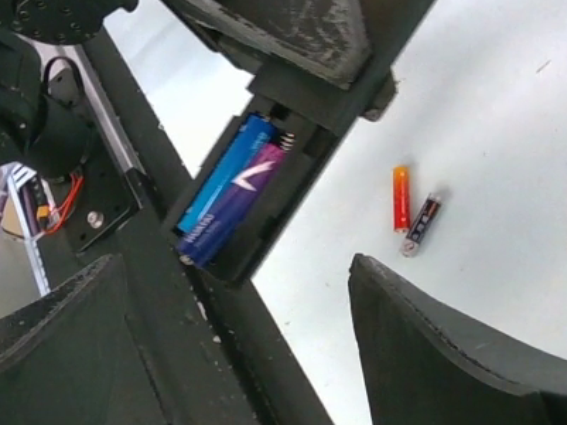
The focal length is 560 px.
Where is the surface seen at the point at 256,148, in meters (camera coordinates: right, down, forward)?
(-0.008, -0.019, 0.166)

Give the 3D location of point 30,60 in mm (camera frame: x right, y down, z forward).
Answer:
(-197, -118, 413)

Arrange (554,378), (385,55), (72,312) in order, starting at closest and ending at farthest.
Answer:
(554,378)
(72,312)
(385,55)

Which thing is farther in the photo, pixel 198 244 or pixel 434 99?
pixel 434 99

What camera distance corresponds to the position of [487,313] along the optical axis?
32.9cm

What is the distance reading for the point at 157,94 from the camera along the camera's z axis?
49.4cm

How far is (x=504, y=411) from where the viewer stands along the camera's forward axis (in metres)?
0.06

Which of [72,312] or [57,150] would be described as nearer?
[72,312]

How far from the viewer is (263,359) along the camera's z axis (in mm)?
376

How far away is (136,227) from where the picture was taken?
0.45m

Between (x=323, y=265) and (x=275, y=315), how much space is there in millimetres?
47

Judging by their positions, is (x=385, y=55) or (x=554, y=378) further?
(x=385, y=55)

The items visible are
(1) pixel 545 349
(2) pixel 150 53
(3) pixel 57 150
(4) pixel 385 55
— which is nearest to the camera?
(4) pixel 385 55

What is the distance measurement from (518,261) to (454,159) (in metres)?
0.08

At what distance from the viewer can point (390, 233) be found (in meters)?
0.37

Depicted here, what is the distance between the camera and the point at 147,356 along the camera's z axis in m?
0.41

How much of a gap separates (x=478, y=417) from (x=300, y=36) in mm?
125

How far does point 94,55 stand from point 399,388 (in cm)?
53.0

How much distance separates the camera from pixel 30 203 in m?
0.51

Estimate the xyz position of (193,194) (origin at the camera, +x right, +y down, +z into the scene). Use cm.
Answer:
(-2.8, -0.5, 16.9)

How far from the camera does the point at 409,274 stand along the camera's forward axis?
354 millimetres

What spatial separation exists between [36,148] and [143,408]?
225mm

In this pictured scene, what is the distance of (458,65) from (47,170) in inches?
13.47
